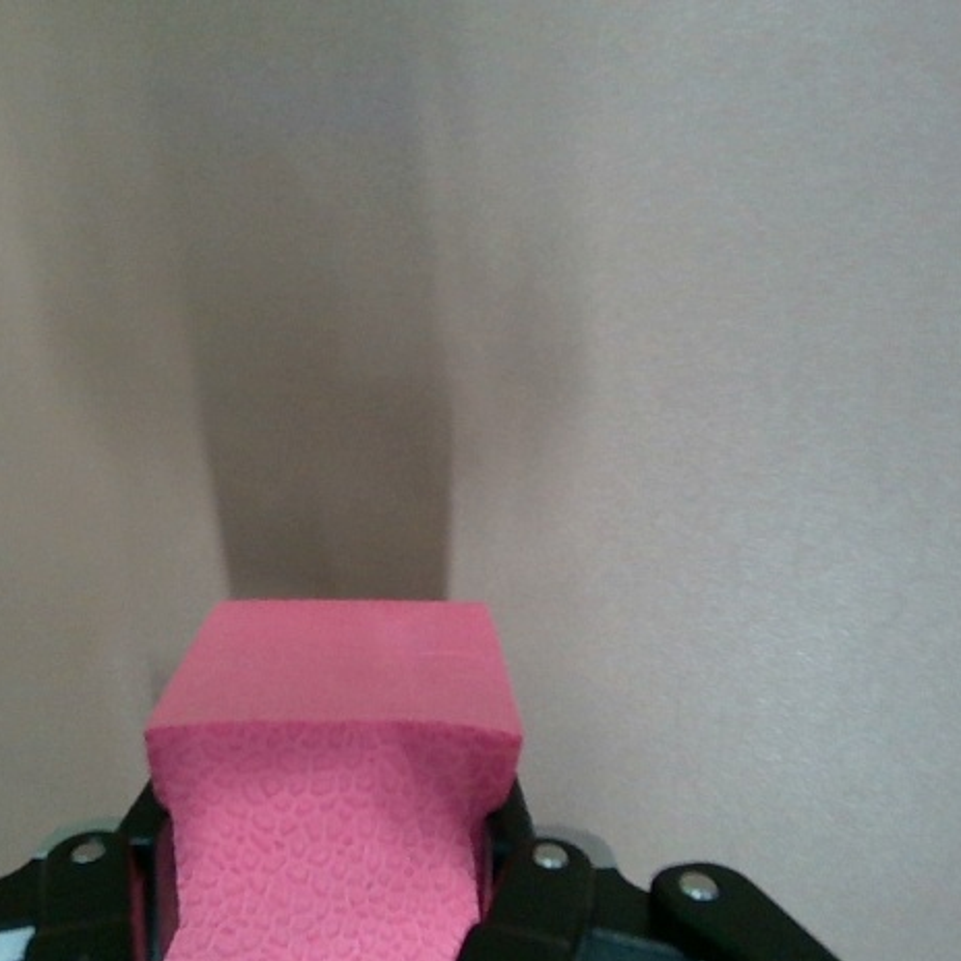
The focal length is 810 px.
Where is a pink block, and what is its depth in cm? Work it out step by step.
Location: (332, 740)
Edge pixels: (161, 795), (503, 801)
Size in the image = √((503 − 161)² + (801 − 795)²) = 342 px
Real size ≈ 5.6 cm
Distance = focal length × real size / size in the image = 810 × 5.6 / 342 = 13.3 cm
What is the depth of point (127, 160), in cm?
21.6
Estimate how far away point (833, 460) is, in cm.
19.5
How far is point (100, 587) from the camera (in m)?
0.25
